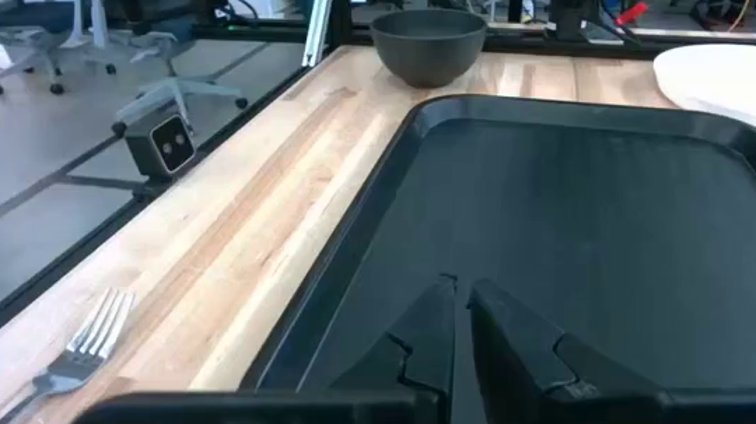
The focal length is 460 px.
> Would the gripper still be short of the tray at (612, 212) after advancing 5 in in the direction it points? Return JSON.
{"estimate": true}
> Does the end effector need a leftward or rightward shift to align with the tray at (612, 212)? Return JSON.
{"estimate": "right"}
